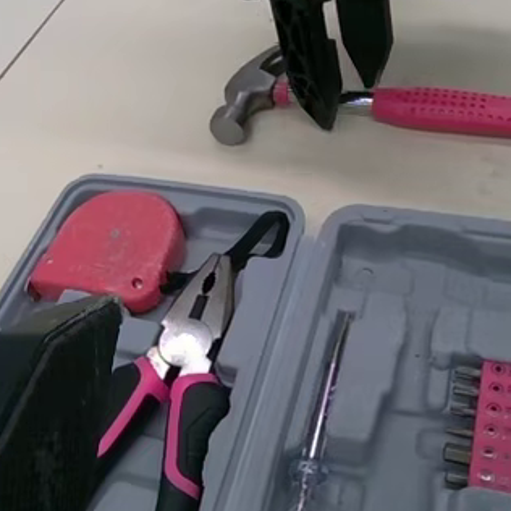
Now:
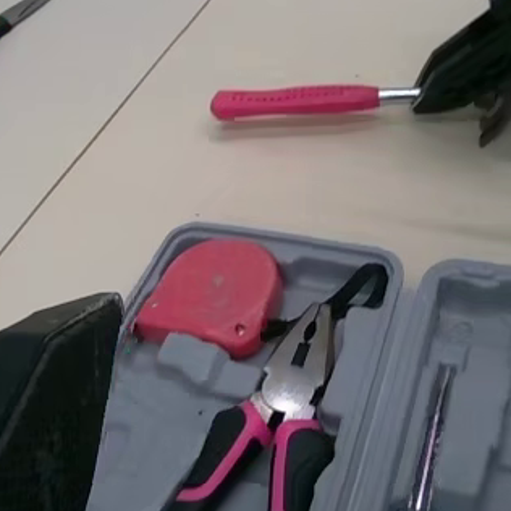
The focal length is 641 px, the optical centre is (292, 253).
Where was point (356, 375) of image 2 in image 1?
[254, 326]
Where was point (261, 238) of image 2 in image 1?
[161, 189]
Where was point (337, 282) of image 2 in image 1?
[238, 231]
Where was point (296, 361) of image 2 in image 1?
[194, 314]
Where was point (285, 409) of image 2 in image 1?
[181, 364]
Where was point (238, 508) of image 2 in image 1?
[133, 465]
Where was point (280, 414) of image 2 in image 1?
[176, 369]
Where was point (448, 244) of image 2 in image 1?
[353, 190]
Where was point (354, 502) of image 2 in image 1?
[247, 453]
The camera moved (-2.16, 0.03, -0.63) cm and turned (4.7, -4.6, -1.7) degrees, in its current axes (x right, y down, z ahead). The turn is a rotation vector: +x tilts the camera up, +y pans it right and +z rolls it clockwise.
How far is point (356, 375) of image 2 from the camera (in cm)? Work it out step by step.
Same point in image 1: (254, 326)
Lens distortion: small
Without the rotation = (254, 326) rotated by (-4.7, 4.6, 1.7) degrees = (302, 379)
Disparity in x = 302 − 356 = -54 px
Pixels from centre = 302 − 292 = 10 px
Depth = (focal length × move right − pixels from centre × move ahead) ÷ disparity = (641 × (-2.16) − 10 × (-0.63)) ÷ (-54) = (-1384.56 − (-6.3)) ÷ (-54) = -1378.26 ÷ (-54) = 25.5 cm
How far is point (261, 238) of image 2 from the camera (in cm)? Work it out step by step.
Same point in image 1: (161, 189)
Lens distortion: small
Without the rotation = (161, 189) rotated by (-4.7, 4.6, 1.7) degrees = (216, 239)
Disparity in x = 216 − 261 = -45 px
Pixels from centre = 216 − 292 = -76 px
Depth = (focal length × move right − pixels from centre × move ahead) ÷ disparity = (641 × (-2.16) − (-76) × (-0.63)) ÷ (-45) = (-1384.56 − 47.88) ÷ (-45) = -1432.44 ÷ (-45) = 31.8 cm
